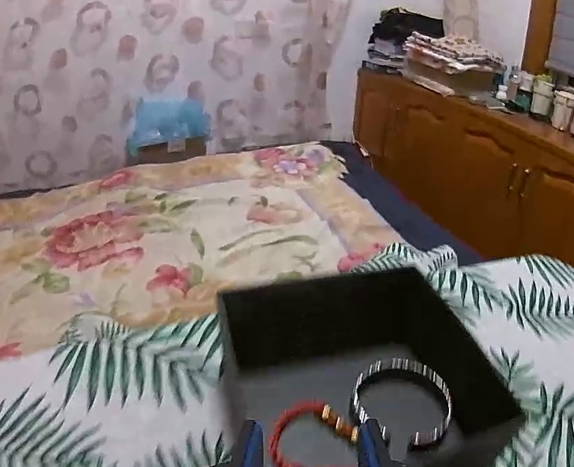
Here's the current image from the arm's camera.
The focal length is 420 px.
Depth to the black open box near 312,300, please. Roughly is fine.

The camera is 25 cm from the black open box near 312,300.

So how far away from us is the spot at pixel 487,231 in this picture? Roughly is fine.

Estimated at 147 cm.

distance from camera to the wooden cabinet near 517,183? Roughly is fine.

130 cm, roughly.

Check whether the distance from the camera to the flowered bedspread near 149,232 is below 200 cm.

yes

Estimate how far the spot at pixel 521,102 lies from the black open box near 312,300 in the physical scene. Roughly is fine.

173 cm or so.

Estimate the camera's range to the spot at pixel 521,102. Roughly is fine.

154 cm or so.

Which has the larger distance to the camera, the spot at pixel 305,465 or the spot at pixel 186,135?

I'd go with the spot at pixel 186,135.

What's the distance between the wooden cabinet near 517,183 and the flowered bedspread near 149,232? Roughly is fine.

Approximately 118 cm.

